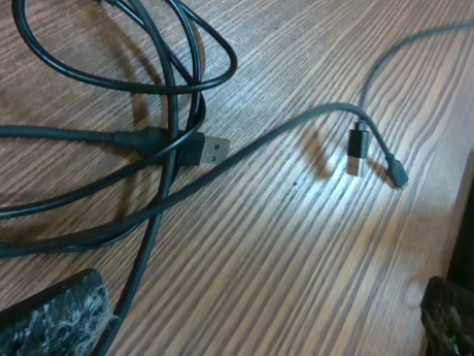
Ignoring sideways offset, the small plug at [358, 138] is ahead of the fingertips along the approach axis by 15 centimeters.
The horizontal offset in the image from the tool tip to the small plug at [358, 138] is 6 centimeters to the right.
